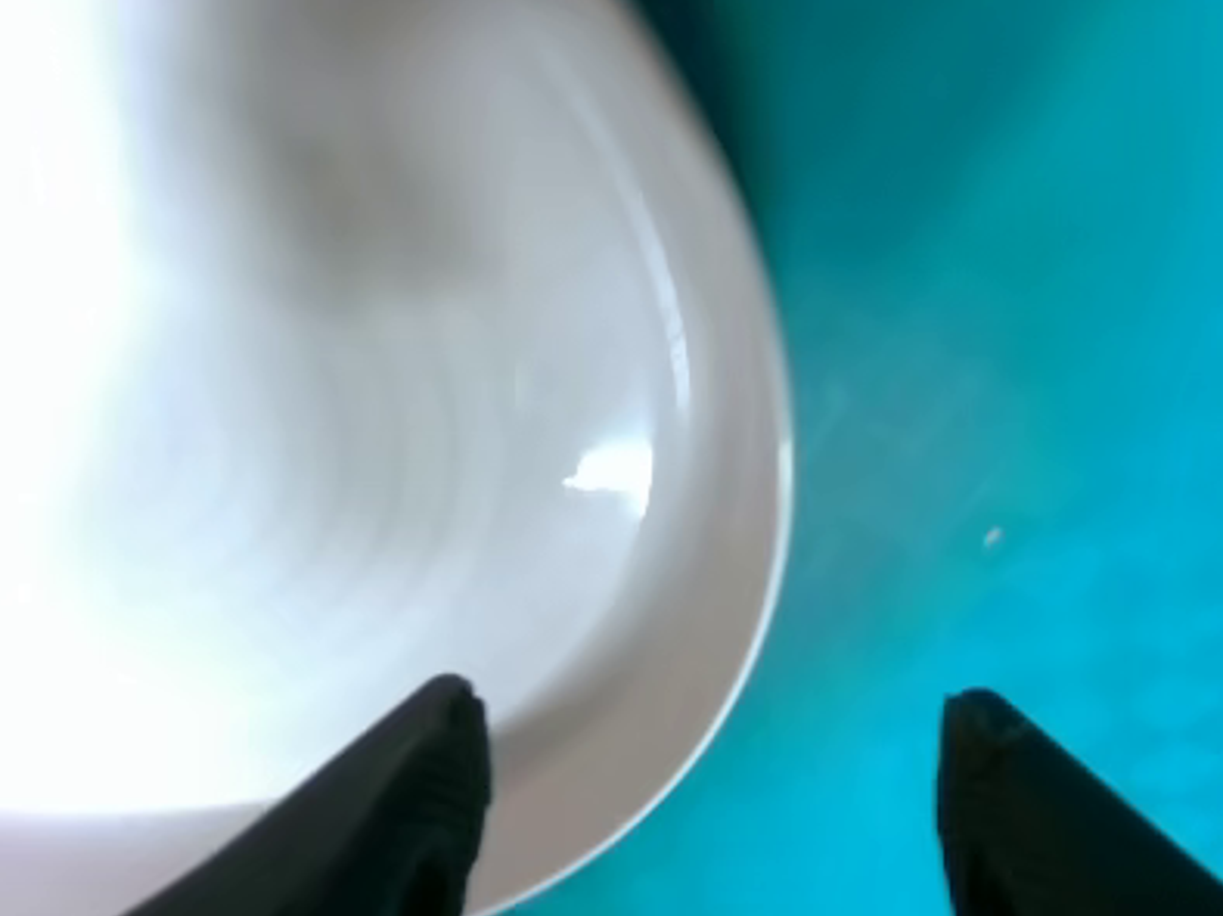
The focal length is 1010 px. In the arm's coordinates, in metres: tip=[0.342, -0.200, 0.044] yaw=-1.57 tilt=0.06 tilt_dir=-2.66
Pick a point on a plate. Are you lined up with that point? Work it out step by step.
Plate: pixel (256, 402)
Where the gripper would land: (702, 476)
Gap right in the picture: about -0.058 m
Gap up in the picture: about 0.009 m
Picture right, in the arm's axes = (cos(yaw), sin(yaw)) = (cos(-1.57), sin(-1.57)) = (0.001, -1.000)
Picture up, in the arm's axes = (-sin(yaw), cos(yaw)) = (1.000, 0.001)
Move = gap right * picture right + gap up * picture up = -0.058 * (0.001, -1.000) + 0.009 * (1.000, 0.001) = (0.009, 0.058) m
Goal = tip + move = (0.342, -0.200) + (0.009, 0.058) = (0.351, -0.142) m
Distance to move = sqrt(0.009^2 + 0.058^2) = 0.059 m
Lined up (within 0.02 m)? 0.059 >= 0.02, so no
